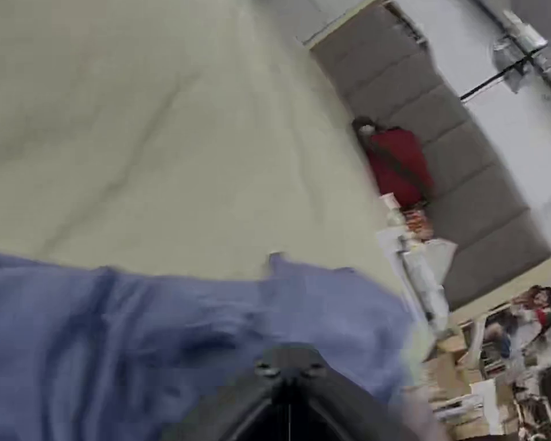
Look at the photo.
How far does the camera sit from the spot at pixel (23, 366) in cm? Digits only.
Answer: 9.0
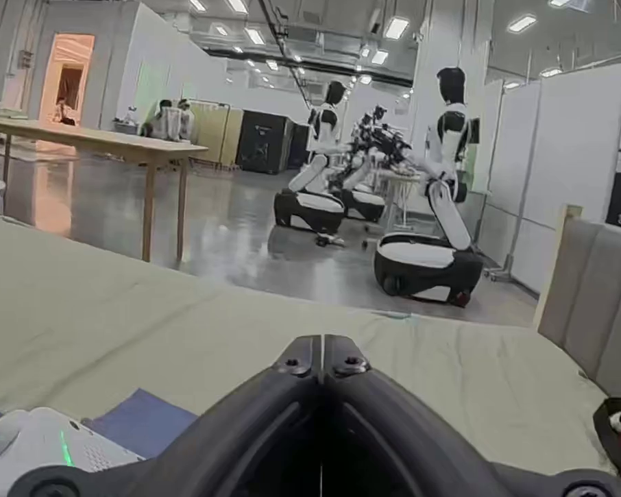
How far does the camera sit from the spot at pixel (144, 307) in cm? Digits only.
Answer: 82.8
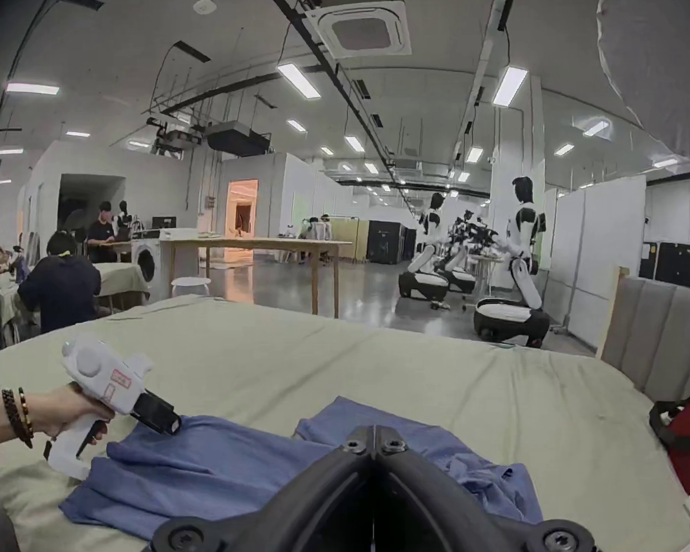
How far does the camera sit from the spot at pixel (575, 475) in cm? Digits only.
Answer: 24.4
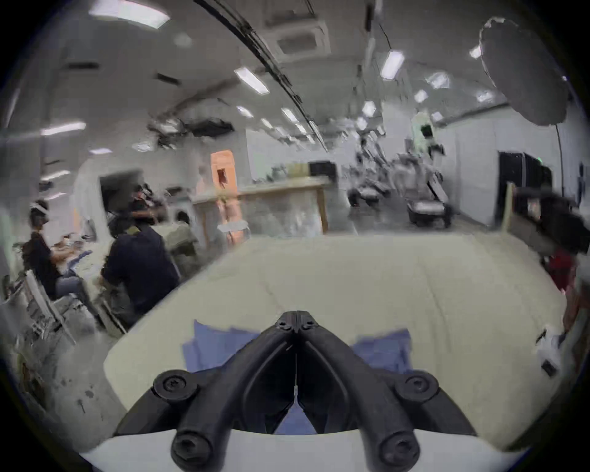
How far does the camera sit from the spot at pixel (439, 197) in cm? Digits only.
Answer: 192.9
